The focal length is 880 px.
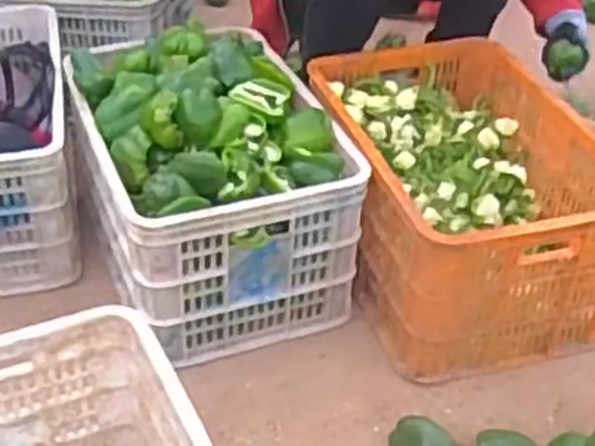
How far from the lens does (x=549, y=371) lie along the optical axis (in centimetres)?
128.4

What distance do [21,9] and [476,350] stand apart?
93.3 centimetres

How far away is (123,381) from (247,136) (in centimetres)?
37.0

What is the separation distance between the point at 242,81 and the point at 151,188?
0.225 meters

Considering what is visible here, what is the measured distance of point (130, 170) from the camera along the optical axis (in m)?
1.173

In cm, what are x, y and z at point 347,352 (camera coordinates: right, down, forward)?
(7.1, 19.2, 129.7)

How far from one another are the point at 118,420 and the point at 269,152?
407mm

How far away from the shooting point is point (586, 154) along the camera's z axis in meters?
1.308

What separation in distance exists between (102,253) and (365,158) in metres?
0.470

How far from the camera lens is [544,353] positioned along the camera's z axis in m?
1.295

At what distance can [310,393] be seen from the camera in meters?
1.229

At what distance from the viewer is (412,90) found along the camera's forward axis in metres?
1.435

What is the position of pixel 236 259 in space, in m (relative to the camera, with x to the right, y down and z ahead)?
(-0.084, 0.049, 1.181)

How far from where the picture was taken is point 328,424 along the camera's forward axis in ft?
3.903

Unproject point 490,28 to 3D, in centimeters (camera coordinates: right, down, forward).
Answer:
(33.8, -34.2, 158.5)

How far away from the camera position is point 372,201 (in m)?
1.275

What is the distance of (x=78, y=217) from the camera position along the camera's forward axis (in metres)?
1.456
